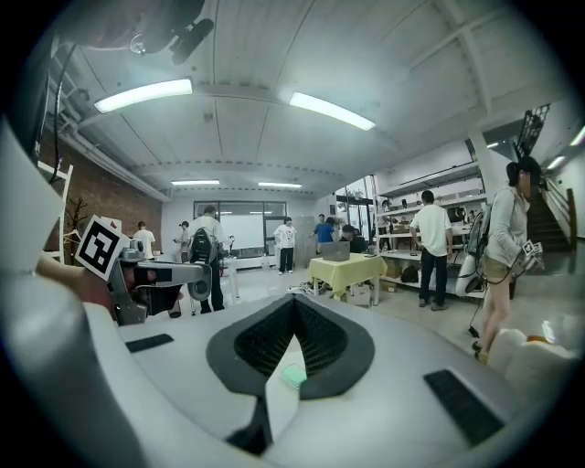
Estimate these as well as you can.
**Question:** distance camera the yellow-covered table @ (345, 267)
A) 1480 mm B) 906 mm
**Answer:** A

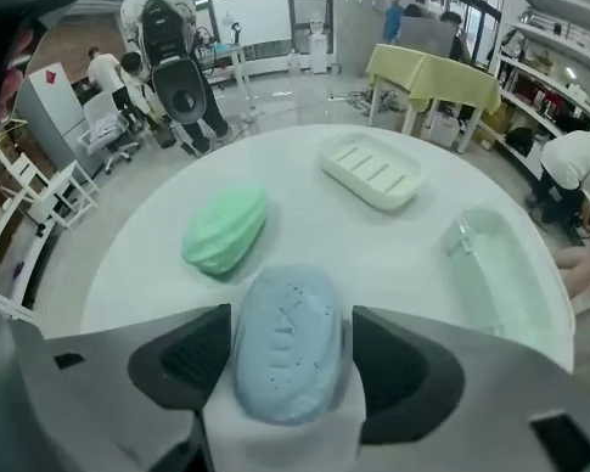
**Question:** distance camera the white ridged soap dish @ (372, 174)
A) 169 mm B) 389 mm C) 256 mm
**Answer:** A

